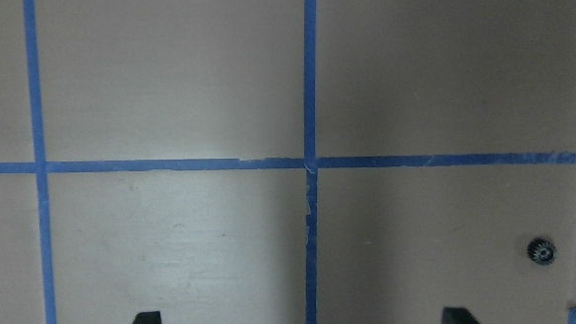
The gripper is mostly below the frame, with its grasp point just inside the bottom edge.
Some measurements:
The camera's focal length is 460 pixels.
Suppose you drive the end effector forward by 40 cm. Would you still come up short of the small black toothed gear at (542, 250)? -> Nope
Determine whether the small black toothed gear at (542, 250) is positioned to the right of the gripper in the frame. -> Yep
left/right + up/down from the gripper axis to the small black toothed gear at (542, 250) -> 23.4 cm to the right / 5.6 cm down
